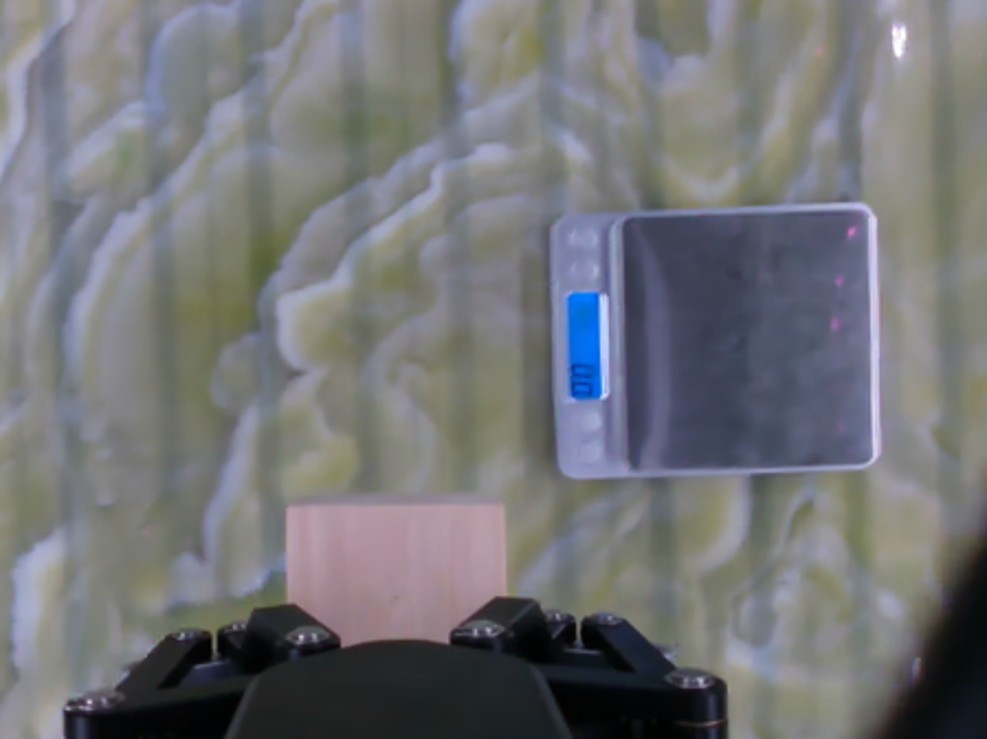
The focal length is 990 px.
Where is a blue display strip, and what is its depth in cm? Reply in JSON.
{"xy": [585, 304], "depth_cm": 39.7}
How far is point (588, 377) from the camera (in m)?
0.398
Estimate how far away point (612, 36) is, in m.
0.406
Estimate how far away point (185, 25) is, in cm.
40.2
